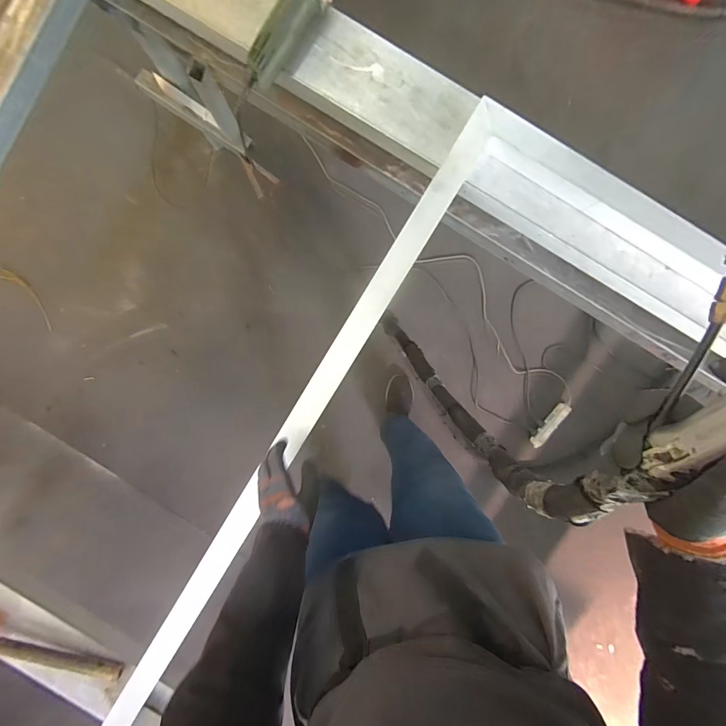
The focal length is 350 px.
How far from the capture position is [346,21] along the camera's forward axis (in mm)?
677

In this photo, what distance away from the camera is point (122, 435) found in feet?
4.346

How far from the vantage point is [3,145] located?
766 millimetres

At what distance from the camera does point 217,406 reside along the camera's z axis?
53.09 inches

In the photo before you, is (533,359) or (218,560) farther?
(533,359)

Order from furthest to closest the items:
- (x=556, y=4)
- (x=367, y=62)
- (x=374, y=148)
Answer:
(x=556, y=4) → (x=374, y=148) → (x=367, y=62)

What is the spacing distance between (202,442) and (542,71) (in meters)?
1.847

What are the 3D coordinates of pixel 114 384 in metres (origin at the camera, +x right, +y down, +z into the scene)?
(-0.968, 0.085, 1.335)

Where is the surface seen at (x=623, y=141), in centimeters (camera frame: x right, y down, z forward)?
(95.3, -81.4, 135.9)

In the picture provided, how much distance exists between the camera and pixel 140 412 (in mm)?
1335

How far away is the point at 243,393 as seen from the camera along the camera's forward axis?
1.339 metres

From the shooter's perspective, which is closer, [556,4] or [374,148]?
[374,148]

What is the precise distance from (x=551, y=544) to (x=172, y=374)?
155.9 centimetres

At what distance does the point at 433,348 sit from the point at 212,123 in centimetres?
98.0

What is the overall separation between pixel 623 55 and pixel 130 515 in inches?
95.35

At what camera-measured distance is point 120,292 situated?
1.303 m

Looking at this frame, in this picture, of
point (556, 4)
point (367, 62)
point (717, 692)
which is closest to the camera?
point (717, 692)

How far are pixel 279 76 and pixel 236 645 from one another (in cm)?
93.0

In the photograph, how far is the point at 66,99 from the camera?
3.786 feet

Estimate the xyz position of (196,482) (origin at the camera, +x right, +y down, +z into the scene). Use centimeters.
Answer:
(-63.5, 45.3, 130.7)

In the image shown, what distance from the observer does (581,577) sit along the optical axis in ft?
4.770

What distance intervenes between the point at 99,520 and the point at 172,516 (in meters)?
0.285

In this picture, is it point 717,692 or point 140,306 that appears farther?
point 140,306
